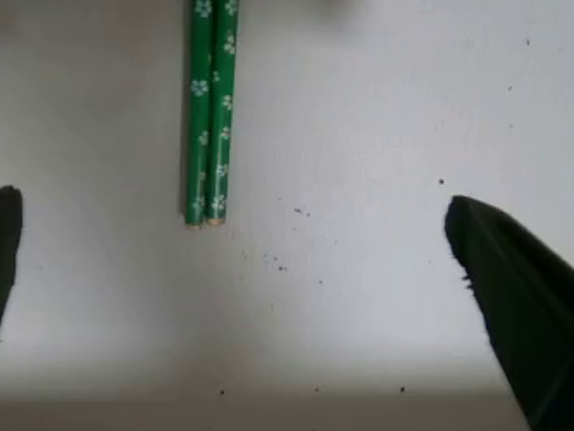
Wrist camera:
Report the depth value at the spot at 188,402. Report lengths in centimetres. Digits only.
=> 22.7
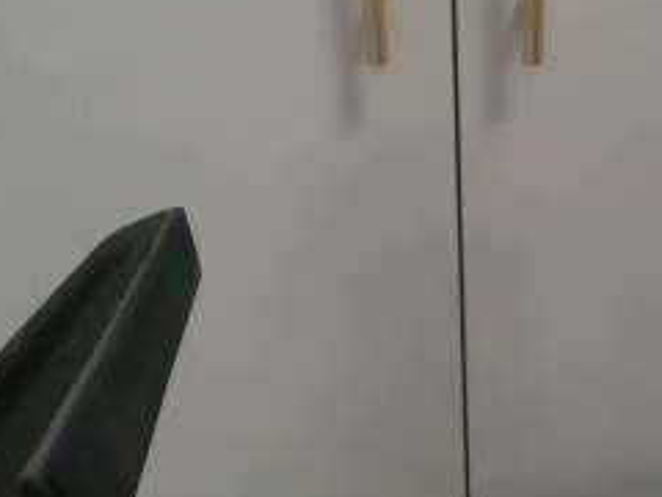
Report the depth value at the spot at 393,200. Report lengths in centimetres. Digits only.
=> 54.4
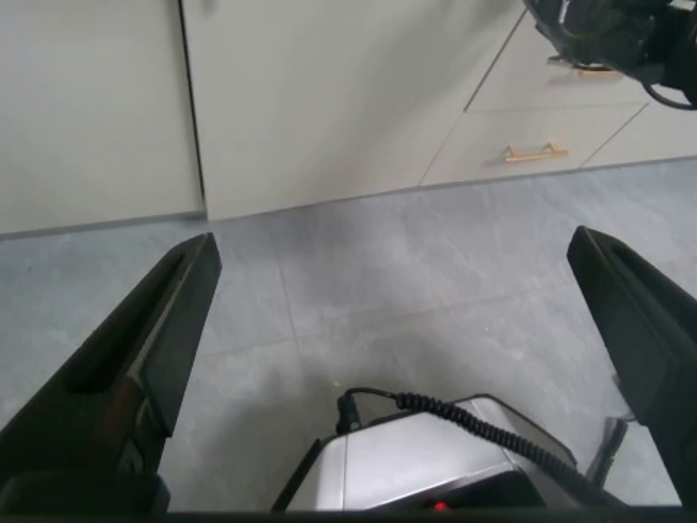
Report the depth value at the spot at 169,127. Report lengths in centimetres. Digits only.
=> 62.5
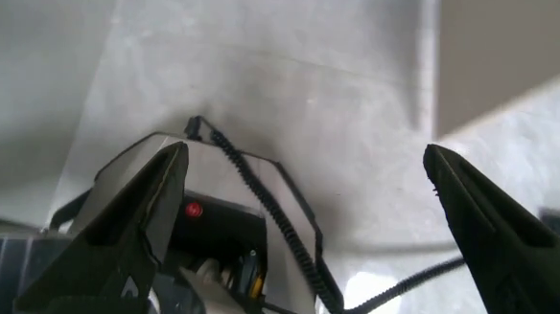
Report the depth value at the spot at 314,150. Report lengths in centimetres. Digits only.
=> 76.8
